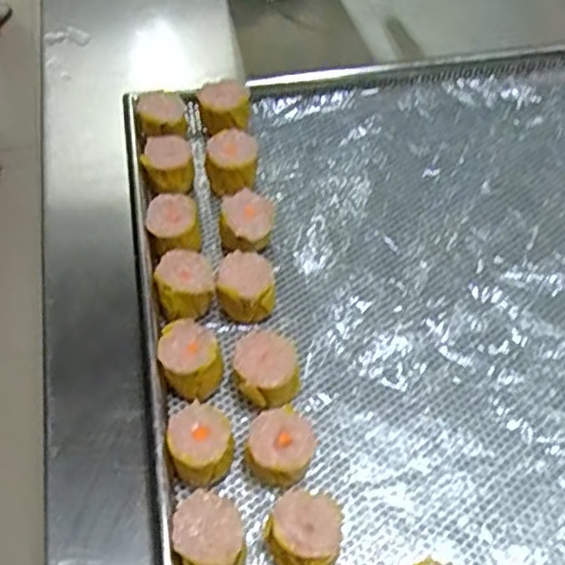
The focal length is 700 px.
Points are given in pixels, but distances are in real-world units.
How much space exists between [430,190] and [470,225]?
0.040 metres

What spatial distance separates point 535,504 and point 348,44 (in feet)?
1.456

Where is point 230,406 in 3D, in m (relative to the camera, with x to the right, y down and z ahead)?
(-0.031, 0.073, 0.410)

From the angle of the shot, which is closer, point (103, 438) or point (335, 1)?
point (103, 438)

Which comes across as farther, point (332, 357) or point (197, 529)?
point (332, 357)

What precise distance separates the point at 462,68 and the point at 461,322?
0.233 metres

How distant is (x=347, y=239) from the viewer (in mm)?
482

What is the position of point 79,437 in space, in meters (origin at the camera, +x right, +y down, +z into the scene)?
(-0.117, 0.090, 0.401)

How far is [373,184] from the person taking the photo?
0.511 metres

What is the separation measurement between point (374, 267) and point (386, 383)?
85 mm

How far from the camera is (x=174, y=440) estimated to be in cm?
35.8

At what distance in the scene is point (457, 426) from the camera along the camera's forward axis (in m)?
0.407

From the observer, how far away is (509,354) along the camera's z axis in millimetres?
434

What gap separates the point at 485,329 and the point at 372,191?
12.9 cm

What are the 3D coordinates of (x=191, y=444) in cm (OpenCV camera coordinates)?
(-4.7, 8.4, 36.0)

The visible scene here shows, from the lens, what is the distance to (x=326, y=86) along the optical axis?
1.858ft

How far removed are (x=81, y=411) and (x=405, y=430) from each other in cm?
18.9

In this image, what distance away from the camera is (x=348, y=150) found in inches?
20.85

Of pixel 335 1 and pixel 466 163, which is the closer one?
pixel 466 163

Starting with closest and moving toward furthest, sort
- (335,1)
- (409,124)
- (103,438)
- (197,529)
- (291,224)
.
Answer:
(197,529) → (103,438) → (291,224) → (409,124) → (335,1)

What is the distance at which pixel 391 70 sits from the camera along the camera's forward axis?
1.867 feet

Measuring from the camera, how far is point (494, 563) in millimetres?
359

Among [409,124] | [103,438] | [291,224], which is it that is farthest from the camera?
[409,124]
